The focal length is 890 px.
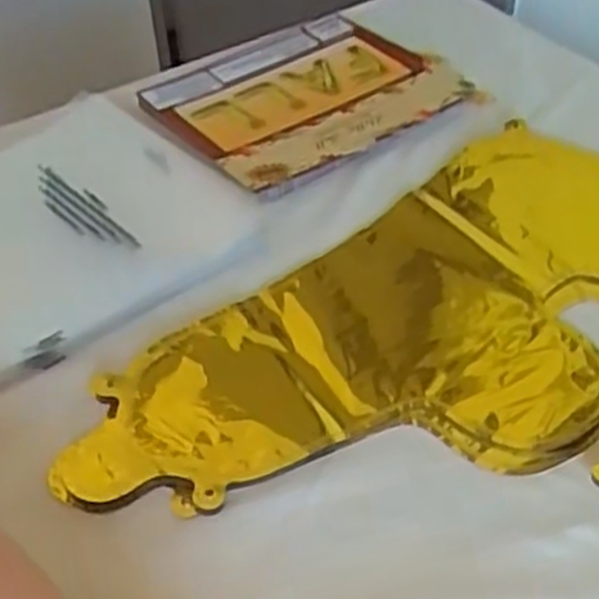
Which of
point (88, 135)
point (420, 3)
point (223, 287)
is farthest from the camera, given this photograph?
point (420, 3)

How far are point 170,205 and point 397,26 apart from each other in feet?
1.246

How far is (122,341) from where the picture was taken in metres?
0.514

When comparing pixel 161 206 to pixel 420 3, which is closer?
pixel 161 206

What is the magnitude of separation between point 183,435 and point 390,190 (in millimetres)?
259

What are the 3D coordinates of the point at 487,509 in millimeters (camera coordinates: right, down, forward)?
(91, 101, 420)

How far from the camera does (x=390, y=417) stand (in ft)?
1.526

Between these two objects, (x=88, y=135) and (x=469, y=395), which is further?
(x=88, y=135)

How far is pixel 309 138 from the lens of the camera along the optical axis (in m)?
0.663

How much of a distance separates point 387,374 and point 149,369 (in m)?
0.133

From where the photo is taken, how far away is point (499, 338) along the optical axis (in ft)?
1.641

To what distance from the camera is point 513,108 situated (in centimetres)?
70.1

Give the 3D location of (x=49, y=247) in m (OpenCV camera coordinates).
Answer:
(-0.156, -0.032, 0.562)

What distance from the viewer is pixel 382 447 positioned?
1.476 feet

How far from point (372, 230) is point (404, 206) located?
0.102ft

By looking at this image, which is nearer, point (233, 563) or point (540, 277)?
point (233, 563)

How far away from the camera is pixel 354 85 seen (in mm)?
715

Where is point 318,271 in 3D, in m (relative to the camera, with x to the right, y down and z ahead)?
(0.012, -0.017, 0.560)

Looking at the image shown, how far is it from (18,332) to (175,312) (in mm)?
90

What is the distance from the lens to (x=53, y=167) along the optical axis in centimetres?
65.2

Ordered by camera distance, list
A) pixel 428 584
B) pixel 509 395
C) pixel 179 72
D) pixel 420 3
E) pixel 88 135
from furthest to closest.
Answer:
pixel 420 3 → pixel 179 72 → pixel 88 135 → pixel 509 395 → pixel 428 584

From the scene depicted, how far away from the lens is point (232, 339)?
0.506m

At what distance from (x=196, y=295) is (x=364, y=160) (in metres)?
0.181
